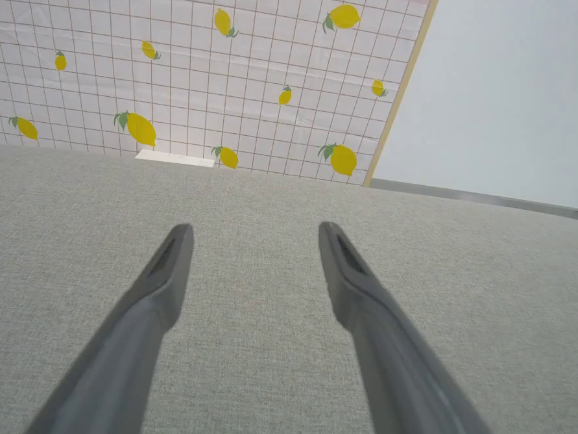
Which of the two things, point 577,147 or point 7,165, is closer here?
point 7,165

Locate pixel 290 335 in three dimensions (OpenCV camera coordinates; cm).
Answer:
(0.1, 7.9, 21.6)

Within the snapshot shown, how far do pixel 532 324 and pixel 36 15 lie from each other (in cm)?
106.4

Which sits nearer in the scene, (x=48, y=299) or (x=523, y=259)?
(x=48, y=299)

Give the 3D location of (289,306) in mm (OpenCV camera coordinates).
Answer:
(0, 66, 235)

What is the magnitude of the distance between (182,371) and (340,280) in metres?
0.139

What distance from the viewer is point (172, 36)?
0.727m

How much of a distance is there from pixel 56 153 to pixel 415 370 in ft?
1.531

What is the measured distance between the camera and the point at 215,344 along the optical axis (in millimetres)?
197

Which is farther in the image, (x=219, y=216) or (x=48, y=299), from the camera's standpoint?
(x=219, y=216)

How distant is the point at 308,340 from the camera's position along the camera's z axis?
8.54 inches

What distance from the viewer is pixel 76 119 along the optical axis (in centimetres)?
81.3

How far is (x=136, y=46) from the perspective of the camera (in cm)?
73.0

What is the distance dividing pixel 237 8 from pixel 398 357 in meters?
0.841

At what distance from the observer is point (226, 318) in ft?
0.704

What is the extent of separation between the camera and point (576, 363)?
258 millimetres

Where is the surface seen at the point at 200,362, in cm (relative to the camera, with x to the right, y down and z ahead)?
(-5.3, 8.7, 18.5)

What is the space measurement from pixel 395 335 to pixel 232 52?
32.95 inches

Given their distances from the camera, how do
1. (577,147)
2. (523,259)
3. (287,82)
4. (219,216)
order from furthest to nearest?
(577,147) > (287,82) > (523,259) > (219,216)

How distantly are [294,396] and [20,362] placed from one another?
15.7 cm

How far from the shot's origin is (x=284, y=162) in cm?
95.0

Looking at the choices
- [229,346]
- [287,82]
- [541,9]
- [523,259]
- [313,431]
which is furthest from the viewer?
[541,9]

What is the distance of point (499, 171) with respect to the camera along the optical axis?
1.223m
